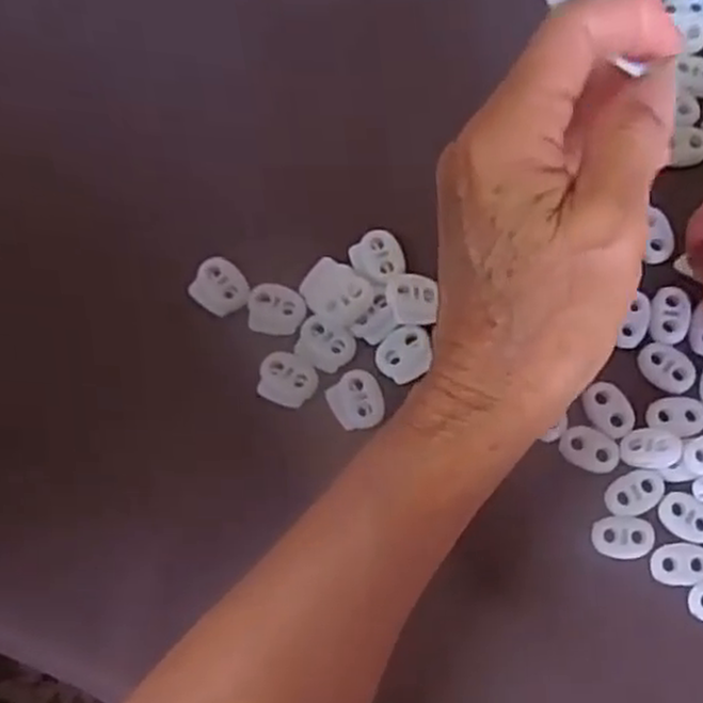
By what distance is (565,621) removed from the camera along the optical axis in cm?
27.8

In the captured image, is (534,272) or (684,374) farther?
(684,374)

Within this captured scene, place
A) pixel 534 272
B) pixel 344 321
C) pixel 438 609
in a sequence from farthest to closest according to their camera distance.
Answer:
1. pixel 344 321
2. pixel 438 609
3. pixel 534 272

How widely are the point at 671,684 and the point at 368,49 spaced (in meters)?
0.315

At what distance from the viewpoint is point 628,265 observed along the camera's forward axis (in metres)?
0.224

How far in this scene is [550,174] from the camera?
0.227m

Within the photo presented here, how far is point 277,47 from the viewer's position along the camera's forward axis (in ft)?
1.331

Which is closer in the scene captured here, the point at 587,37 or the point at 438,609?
the point at 587,37

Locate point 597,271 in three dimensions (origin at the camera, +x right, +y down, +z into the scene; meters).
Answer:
(0.068, -0.021, 0.222)

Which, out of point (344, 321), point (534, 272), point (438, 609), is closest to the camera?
point (534, 272)

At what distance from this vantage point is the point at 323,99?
1.348 feet

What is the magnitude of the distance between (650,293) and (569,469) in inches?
2.97

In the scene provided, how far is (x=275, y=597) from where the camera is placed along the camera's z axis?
0.239 meters

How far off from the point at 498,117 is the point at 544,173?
20 mm

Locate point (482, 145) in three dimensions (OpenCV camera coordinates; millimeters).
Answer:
(37, -55, 232)

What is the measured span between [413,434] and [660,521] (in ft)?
0.360

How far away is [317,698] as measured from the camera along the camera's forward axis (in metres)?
0.234

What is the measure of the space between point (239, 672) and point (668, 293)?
20.7cm

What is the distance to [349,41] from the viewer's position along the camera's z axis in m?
0.412

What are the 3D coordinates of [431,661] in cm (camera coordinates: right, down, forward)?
(2.9, 11.3, 28.0)

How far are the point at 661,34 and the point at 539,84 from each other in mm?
49

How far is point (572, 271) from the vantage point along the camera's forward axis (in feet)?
0.730

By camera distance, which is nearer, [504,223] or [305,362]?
[504,223]
